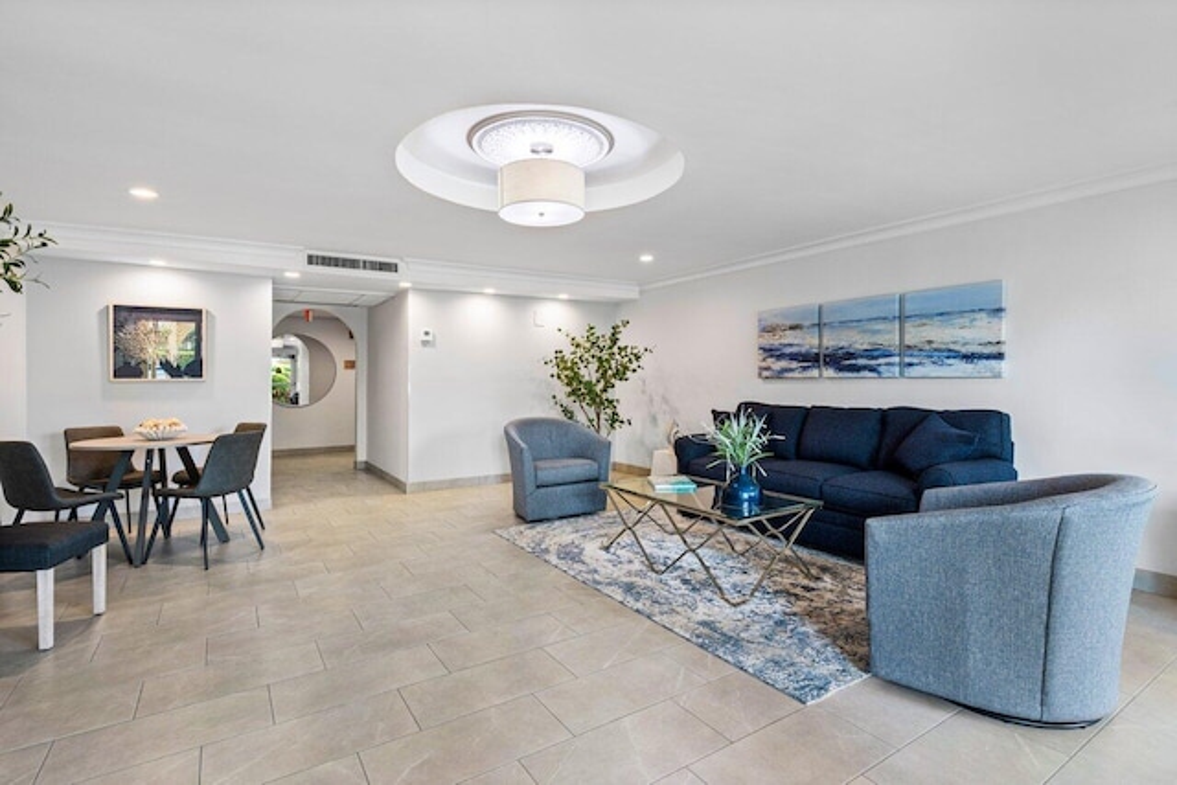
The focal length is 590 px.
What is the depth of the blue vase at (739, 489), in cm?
338.5
